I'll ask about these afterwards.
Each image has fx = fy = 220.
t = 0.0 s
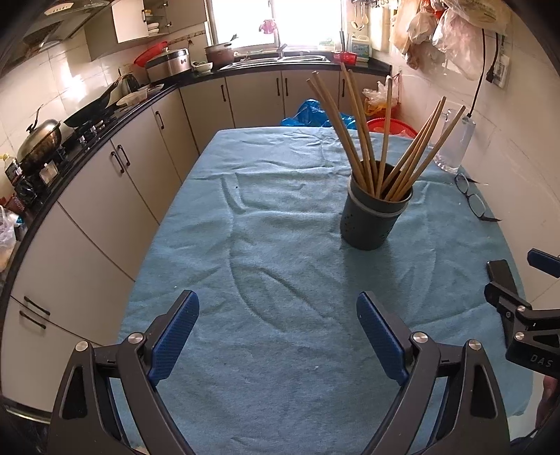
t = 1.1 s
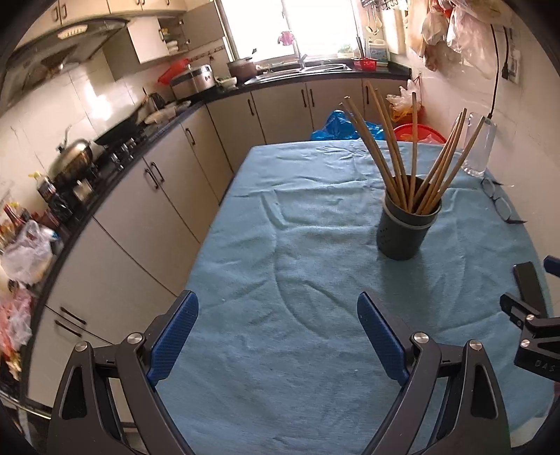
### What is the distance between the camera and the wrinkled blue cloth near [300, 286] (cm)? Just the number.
29

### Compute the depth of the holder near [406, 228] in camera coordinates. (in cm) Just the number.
23

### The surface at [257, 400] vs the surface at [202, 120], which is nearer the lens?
surface at [257, 400]

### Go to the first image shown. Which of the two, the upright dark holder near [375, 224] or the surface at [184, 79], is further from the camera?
surface at [184, 79]

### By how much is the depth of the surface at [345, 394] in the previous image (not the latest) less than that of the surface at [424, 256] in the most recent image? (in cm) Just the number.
10

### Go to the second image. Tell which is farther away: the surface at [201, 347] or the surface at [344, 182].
surface at [344, 182]

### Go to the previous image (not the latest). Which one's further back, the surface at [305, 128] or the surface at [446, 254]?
surface at [305, 128]

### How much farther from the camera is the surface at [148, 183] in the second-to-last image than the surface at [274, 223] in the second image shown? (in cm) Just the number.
65

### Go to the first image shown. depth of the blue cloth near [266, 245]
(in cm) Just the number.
30

